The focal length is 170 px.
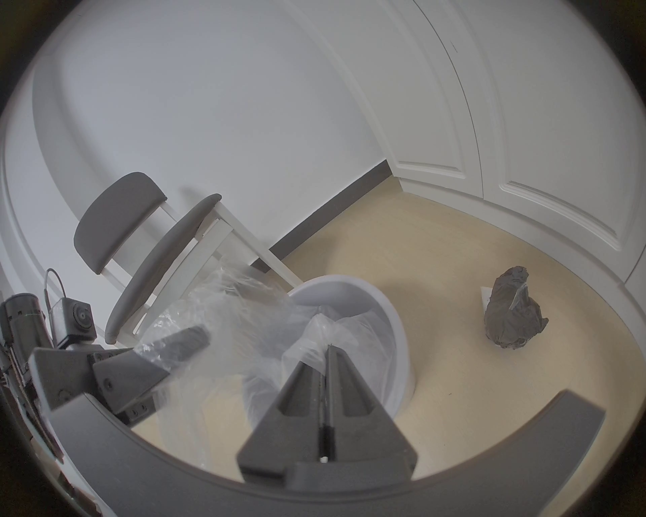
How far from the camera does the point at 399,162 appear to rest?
21.92 inches

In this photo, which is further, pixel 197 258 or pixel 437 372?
pixel 197 258

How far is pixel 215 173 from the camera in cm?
62.8

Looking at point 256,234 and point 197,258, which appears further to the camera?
point 256,234

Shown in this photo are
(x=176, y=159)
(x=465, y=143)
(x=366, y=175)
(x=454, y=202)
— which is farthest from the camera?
(x=366, y=175)

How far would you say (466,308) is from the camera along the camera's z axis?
11.64 inches

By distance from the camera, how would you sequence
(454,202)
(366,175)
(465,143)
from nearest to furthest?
(465,143) → (454,202) → (366,175)

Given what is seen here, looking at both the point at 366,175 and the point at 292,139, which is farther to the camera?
the point at 366,175

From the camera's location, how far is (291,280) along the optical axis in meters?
0.494

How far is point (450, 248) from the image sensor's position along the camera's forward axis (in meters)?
0.407

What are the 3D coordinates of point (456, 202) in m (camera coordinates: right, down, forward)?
(0.416, -0.175, 0.444)

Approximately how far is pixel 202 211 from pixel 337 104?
28.95 inches

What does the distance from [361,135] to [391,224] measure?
47.6 cm

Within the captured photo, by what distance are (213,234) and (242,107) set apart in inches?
23.54

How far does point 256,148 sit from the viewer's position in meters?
0.633

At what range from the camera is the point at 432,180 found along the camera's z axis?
46.7cm

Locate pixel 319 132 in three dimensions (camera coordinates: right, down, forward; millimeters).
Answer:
(-13, -556, 666)

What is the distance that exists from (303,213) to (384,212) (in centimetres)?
38.3

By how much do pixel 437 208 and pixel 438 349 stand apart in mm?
456

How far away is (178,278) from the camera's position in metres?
0.279

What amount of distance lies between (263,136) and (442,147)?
2.153 ft

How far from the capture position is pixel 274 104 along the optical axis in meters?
0.557

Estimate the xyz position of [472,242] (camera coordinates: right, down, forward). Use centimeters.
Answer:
(39.7, -4.4, 37.1)
